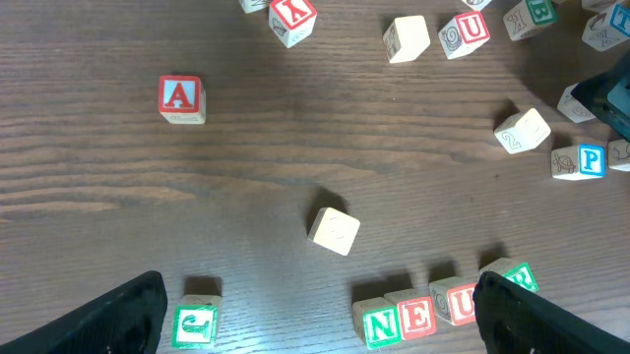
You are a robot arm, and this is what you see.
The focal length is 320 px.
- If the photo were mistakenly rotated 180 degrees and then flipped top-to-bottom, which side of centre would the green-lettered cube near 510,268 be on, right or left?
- left
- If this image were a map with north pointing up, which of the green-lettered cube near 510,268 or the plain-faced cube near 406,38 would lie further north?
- the plain-faced cube
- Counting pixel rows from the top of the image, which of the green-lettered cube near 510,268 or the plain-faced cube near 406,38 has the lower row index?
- the plain-faced cube
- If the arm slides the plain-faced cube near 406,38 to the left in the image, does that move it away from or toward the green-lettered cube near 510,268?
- away from
